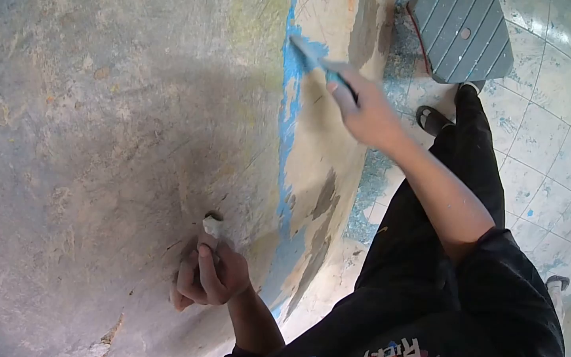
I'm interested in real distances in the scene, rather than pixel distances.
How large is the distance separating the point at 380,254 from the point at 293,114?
0.41 m

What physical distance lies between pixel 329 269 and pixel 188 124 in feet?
5.04

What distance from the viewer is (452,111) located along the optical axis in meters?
0.89

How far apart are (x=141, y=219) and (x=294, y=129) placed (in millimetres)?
297

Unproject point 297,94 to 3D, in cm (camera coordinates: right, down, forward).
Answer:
(1.9, -13.9, 38.9)

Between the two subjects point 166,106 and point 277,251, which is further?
point 277,251

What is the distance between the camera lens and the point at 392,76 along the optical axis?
98.4 cm

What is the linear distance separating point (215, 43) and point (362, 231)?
1.61 m

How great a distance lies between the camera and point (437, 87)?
885 millimetres

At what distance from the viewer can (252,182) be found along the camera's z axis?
369 mm

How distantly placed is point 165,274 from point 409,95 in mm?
1149

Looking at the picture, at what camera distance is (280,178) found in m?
0.45

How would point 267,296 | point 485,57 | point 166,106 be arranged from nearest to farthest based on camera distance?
point 166,106
point 485,57
point 267,296

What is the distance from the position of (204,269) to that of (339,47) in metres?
0.49

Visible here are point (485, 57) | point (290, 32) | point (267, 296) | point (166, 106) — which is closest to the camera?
point (166, 106)

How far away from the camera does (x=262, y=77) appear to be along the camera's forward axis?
0.30 m

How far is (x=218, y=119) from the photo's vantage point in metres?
0.26

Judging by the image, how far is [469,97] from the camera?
28.78 inches

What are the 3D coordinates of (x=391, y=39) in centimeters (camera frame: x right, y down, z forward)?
(46.7, -60.7, 87.3)

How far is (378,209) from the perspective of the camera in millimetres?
1453

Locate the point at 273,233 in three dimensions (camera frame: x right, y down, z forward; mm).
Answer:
(-27, 119, 517)

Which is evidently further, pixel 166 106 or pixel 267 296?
pixel 267 296
